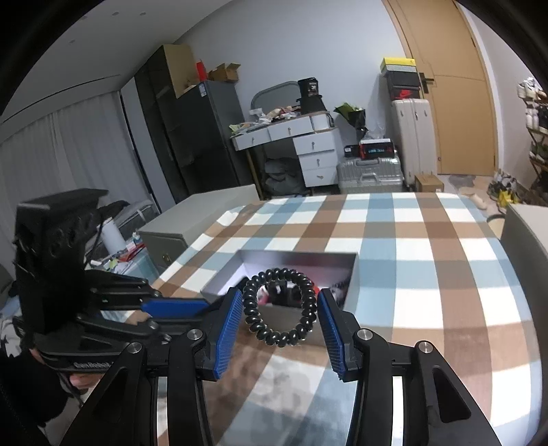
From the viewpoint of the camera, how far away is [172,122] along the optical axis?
6.650 ft

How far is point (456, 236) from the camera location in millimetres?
282

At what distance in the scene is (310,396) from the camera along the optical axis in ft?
0.529

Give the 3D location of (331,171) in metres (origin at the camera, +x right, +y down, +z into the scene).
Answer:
(0.429, -0.560, 1.667)

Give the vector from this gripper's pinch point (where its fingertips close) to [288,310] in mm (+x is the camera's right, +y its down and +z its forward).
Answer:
(6, 32, 64)

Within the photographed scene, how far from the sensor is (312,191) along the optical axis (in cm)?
189.3

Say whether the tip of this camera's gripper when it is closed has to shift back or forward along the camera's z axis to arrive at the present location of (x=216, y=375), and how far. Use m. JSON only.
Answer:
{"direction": "back", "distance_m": 0.066}

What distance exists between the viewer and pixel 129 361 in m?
0.053

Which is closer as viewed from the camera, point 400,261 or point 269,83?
point 400,261

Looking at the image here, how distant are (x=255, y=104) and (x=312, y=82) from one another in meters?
0.811

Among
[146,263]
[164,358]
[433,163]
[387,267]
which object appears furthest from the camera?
[433,163]

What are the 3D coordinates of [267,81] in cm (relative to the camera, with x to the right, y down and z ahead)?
(-13.3, -165.5, 178.0)

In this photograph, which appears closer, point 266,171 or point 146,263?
point 146,263

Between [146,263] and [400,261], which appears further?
[146,263]

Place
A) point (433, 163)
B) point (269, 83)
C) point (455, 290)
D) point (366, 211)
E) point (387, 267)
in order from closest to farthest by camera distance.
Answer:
point (455, 290), point (387, 267), point (366, 211), point (433, 163), point (269, 83)

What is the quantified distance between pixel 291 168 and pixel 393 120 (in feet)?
3.528

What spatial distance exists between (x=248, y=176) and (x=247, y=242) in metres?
1.829

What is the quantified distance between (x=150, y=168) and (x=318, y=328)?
3.325m

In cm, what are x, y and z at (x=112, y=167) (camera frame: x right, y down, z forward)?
(-258.1, -109.7, 235.1)

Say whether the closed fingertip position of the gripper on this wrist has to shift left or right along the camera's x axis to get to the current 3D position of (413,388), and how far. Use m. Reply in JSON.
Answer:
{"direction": "right", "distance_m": 0.046}

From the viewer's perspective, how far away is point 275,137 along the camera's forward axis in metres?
1.663

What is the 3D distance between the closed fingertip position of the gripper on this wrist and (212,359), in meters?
0.069

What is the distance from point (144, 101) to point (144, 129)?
43.1 cm

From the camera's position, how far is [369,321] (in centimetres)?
21.8

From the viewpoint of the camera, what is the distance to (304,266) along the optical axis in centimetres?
28.1

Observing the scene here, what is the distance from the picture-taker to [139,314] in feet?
1.091

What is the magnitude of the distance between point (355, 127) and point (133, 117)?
3007mm
